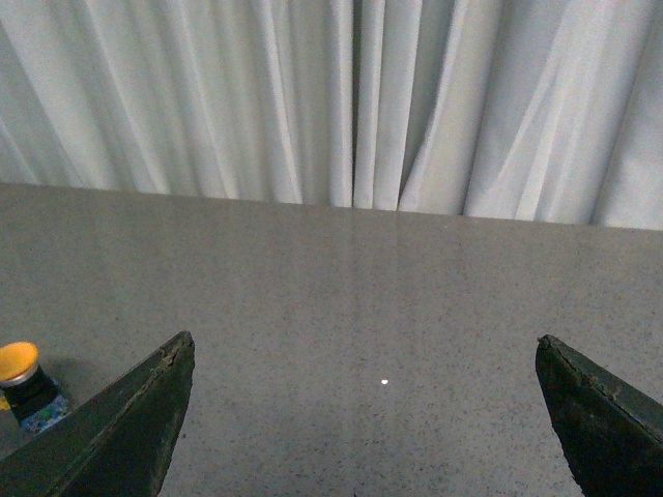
The nearer to the camera, of the spot at pixel (x=626, y=64) and the spot at pixel (x=196, y=19), is the spot at pixel (x=626, y=64).
The nearer to the camera, of the spot at pixel (x=208, y=101) and the spot at pixel (x=95, y=320), is the spot at pixel (x=95, y=320).
The nearer to the camera, of the spot at pixel (x=519, y=305) and the spot at pixel (x=231, y=238), is the spot at pixel (x=519, y=305).
The camera is separated from the spot at pixel (x=164, y=45) by 24.5 inches.
From the spot at pixel (x=164, y=45) to the spot at pixel (x=231, y=238) it is 12.4 inches.
The vector from the spot at pixel (x=95, y=320) to the spot at pixel (x=519, y=305) has a length of 18.8 inches.
